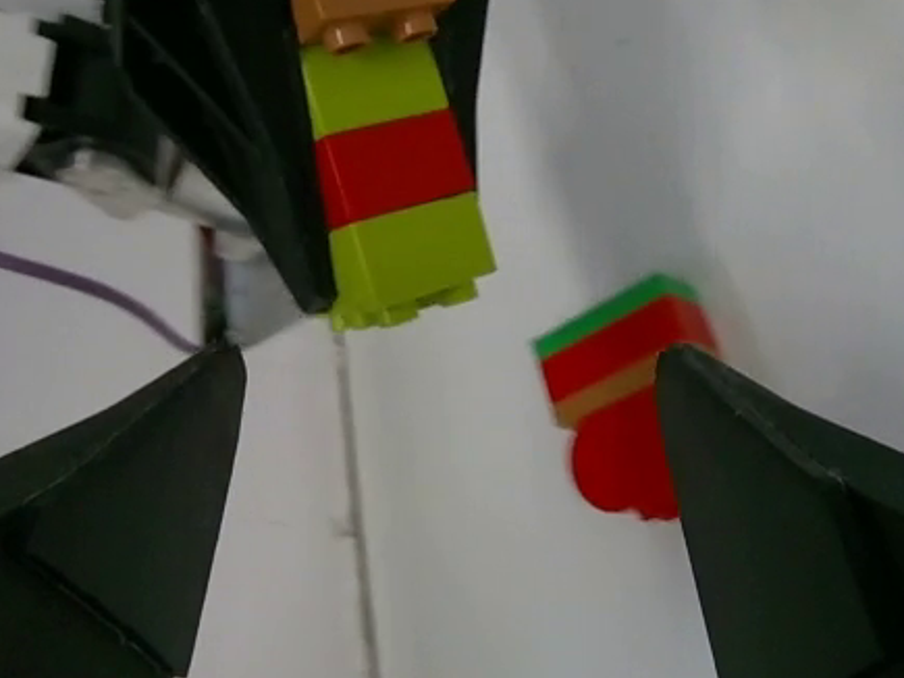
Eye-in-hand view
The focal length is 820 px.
Input: Does nudging the green brick @ x=649, y=288 toward the right edge of the picture mean closing in on the yellow-green brick @ x=377, y=84 sideways?
Output: No.
Input: Supposing the image were spun a quarter turn four times, would the green brick @ x=649, y=288 lie to the right or left of the yellow-green brick @ x=377, y=84?
Output: Right.
Input: Someone ordered these by distance from the lens, farthest first: the green brick @ x=649, y=288, then the yellow-green brick @ x=377, y=84. Is that wrong or correct?
Output: Correct.
Input: To touch the yellow-green brick @ x=377, y=84, would the camera have to travel farther than the green brick @ x=649, y=288 is from it?
Output: No.
